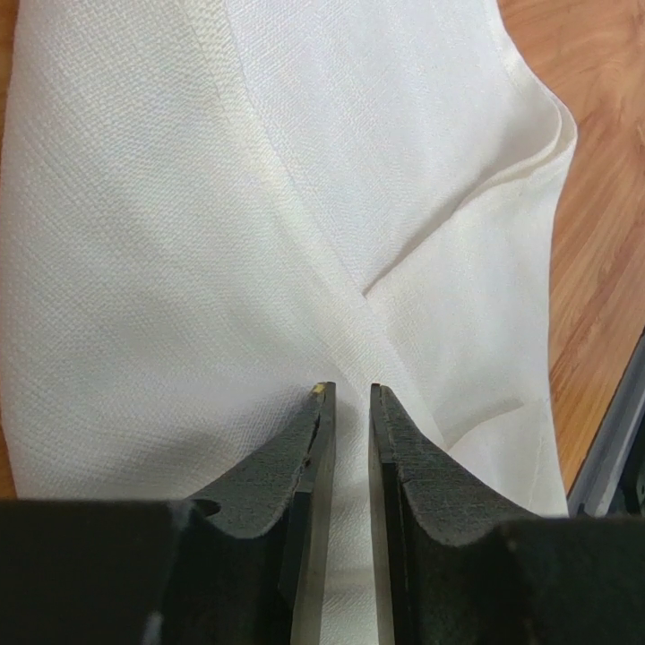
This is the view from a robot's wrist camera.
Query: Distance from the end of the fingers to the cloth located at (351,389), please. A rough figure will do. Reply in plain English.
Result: About 2 centimetres.
